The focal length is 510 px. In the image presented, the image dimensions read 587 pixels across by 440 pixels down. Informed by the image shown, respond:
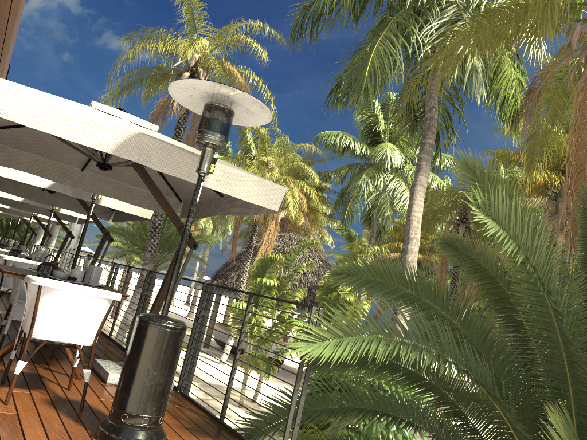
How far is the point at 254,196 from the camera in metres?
3.97

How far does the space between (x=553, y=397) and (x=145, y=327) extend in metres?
3.11

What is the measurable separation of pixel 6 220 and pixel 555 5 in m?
32.6

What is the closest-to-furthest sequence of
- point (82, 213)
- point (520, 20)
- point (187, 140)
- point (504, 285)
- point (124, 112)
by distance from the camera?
point (124, 112), point (504, 285), point (520, 20), point (82, 213), point (187, 140)

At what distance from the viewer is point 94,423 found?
3.13 meters

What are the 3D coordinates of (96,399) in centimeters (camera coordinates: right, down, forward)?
(-143, 137, 368)

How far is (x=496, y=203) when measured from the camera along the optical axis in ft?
9.83

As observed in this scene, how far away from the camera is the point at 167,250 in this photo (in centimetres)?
1947

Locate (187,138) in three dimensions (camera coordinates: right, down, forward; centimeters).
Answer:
(-363, -244, 1736)

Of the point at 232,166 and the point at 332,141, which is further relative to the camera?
the point at 332,141

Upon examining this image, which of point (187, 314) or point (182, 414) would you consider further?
point (187, 314)

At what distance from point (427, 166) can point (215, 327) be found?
57.1 feet

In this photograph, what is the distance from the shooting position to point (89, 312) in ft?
10.9

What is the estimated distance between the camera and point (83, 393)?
3333 millimetres

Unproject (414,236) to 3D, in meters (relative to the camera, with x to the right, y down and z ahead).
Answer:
(2.66, 0.57, 11.20)

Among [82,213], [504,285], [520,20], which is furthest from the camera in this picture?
[82,213]

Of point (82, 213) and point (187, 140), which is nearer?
point (82, 213)

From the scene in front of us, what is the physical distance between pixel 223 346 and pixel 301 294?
36.9 ft

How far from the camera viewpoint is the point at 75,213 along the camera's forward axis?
9.56 metres

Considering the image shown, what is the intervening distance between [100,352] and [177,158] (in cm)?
303

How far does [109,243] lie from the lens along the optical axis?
776 centimetres

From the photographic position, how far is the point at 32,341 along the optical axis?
3.63 meters

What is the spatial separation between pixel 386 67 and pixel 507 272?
24.5 feet
